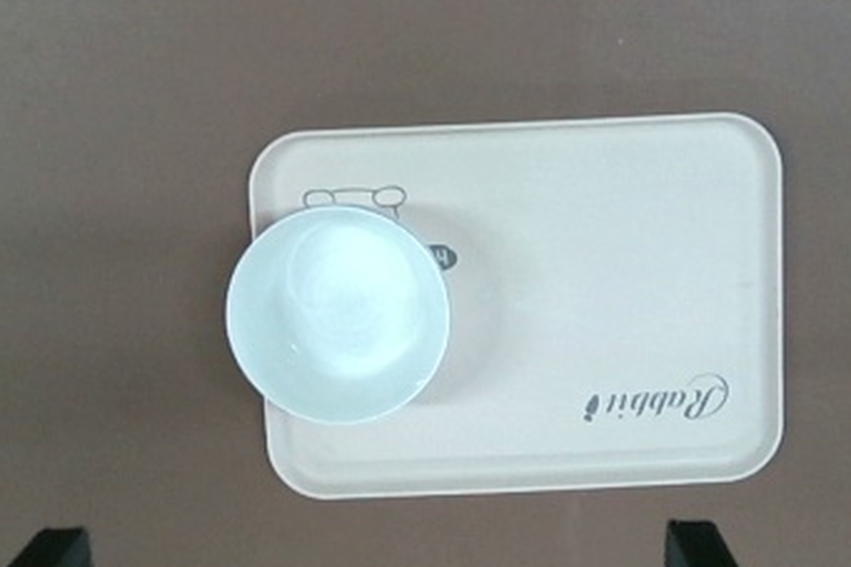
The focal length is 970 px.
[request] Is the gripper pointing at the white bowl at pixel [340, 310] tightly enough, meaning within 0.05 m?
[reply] No.
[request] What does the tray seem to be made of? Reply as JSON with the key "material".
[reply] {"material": "plastic"}
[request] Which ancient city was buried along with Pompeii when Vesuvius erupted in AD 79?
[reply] Herculaneum
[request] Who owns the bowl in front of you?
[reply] I can't tell from a photo.
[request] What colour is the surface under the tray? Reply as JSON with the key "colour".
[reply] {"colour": "brown"}
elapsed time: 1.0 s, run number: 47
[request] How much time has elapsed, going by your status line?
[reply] The elapsed time is 1.0 s.
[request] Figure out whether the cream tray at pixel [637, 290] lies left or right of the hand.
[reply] right
